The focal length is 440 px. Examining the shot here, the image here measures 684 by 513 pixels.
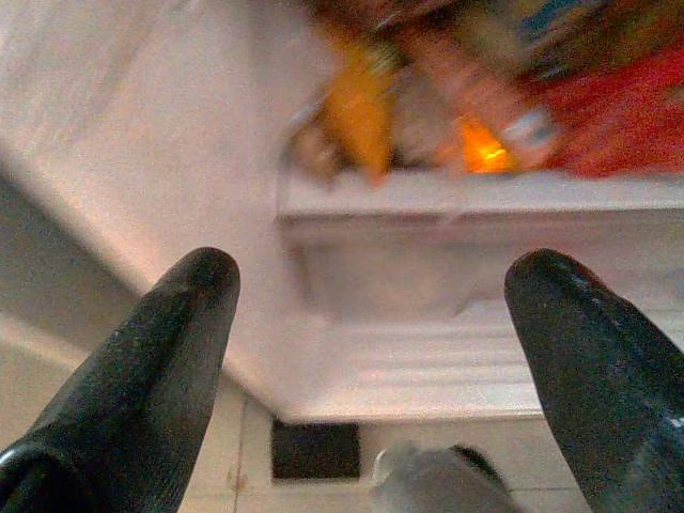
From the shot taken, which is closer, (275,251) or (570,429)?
(570,429)

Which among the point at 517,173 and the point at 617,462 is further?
the point at 517,173

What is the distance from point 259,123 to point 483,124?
0.16m

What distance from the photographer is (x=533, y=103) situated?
0.996 ft

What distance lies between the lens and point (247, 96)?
0.23 metres

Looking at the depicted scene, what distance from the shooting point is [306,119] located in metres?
0.31

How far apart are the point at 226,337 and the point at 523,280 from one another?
66 mm

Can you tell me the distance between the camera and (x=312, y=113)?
30.4 centimetres

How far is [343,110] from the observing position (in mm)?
301

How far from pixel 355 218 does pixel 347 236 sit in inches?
0.95

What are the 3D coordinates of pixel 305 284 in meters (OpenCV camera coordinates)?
(-0.042, 0.031, 0.465)

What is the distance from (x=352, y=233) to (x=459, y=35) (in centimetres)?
16.4

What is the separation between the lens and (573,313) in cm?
7.6

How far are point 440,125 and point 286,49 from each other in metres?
0.12

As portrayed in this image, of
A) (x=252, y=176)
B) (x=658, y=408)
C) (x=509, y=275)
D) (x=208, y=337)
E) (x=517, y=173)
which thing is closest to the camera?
(x=658, y=408)

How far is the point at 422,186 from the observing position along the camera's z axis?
336mm

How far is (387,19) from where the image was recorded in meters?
0.28

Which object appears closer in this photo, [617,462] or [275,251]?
[617,462]

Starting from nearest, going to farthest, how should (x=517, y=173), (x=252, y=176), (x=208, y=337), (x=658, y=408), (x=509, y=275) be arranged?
(x=658, y=408), (x=208, y=337), (x=509, y=275), (x=252, y=176), (x=517, y=173)

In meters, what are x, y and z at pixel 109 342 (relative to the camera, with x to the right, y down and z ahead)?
(-0.036, 0.013, 0.066)

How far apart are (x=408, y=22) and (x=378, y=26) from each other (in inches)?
1.02

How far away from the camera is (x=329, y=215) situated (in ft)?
1.11

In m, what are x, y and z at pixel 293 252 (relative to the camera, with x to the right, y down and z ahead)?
(-0.045, -0.003, 0.387)
